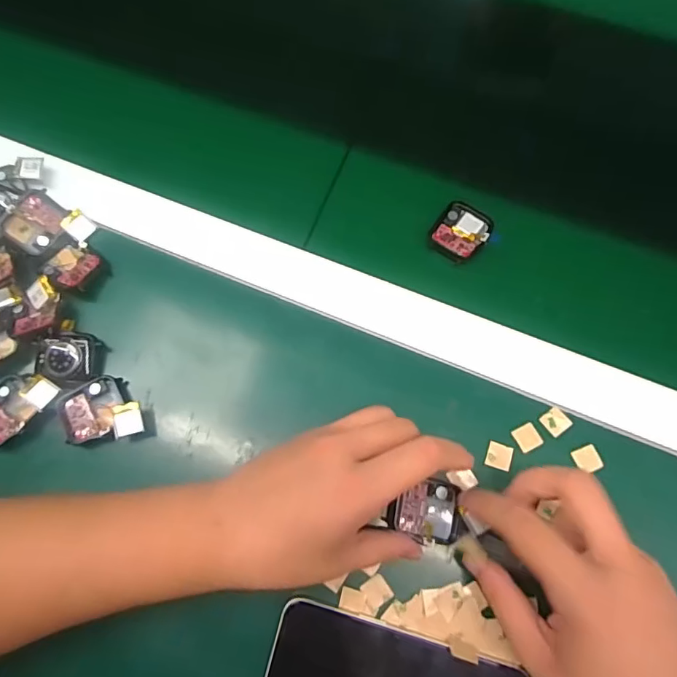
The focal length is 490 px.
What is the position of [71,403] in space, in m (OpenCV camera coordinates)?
(-0.180, 0.044, 0.317)

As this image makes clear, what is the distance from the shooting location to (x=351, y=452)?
0.261m

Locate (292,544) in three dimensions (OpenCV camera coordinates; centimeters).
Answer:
(-2.4, 10.5, 25.0)

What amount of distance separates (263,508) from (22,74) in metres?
0.598

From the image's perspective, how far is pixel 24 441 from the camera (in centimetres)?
31.5

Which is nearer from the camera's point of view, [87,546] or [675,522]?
[87,546]

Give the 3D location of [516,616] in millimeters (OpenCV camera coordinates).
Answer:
(94, 149, 271)

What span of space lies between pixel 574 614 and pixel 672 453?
0.483 ft

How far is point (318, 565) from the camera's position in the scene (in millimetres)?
265

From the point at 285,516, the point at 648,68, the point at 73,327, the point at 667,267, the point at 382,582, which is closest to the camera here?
the point at 285,516

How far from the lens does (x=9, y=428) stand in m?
0.313

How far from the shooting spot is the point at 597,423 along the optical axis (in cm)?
33.5

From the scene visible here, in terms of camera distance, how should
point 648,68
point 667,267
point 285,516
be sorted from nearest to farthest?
1. point 285,516
2. point 667,267
3. point 648,68

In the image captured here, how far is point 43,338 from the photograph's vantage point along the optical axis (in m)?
0.327

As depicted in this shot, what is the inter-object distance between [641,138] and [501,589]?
0.570 metres

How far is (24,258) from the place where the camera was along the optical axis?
0.345 metres

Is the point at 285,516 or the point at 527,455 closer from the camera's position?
the point at 285,516

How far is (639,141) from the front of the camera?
0.620 m

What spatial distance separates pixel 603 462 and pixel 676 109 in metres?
0.471

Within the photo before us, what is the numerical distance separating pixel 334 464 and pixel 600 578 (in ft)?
0.443

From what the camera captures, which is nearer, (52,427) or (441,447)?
(441,447)

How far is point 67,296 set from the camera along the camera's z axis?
333mm

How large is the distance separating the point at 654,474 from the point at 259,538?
0.255m
